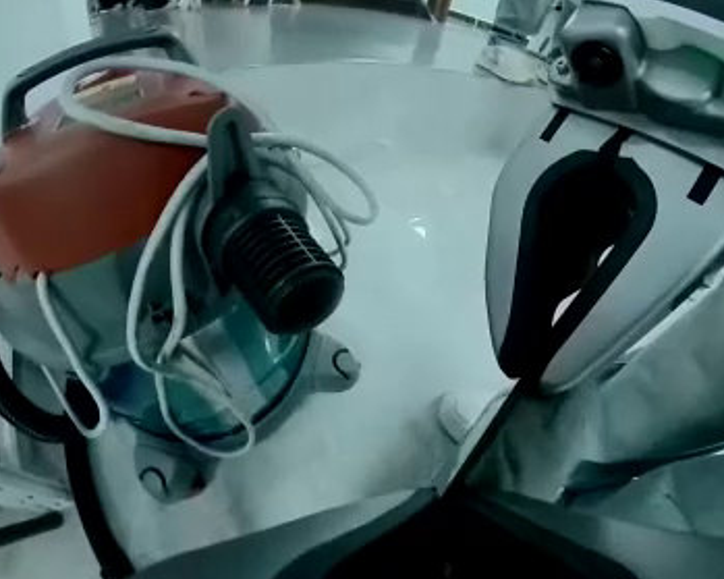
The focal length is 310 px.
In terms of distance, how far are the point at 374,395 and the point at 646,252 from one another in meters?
0.446

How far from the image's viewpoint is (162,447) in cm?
33.6

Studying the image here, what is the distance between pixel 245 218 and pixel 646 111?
17.7cm

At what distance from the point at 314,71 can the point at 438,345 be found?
0.736 m

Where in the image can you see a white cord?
(154, 304)

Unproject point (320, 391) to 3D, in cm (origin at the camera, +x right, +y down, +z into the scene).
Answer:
(-6.6, 15.1, 46.3)

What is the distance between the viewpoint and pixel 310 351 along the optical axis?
0.434 metres

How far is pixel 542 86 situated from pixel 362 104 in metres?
0.835

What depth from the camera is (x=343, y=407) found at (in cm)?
46.1

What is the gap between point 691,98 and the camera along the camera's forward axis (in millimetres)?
55

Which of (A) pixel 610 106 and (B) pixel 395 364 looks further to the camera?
(B) pixel 395 364

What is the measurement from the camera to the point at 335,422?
448 mm

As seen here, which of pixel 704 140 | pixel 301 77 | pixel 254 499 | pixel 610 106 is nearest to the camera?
pixel 704 140

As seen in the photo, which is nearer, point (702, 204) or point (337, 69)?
point (702, 204)

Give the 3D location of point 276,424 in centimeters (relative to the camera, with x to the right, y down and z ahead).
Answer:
(-13.2, 19.4, 44.2)

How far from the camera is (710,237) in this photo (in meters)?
0.055

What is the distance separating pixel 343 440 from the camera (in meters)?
0.433

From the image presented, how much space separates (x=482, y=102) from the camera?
991mm
